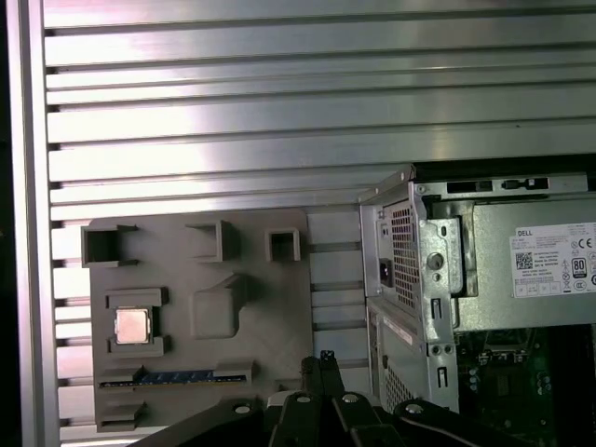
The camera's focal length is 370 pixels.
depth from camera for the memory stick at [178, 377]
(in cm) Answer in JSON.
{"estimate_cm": 35.0}

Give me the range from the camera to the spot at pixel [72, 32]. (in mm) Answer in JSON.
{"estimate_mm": 382}

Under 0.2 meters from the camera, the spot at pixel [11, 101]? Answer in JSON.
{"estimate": false}

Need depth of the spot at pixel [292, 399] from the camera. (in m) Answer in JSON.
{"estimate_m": 0.108}

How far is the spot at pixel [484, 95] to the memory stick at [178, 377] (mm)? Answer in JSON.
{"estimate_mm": 425}

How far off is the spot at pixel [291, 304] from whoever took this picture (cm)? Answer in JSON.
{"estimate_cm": 37.1}

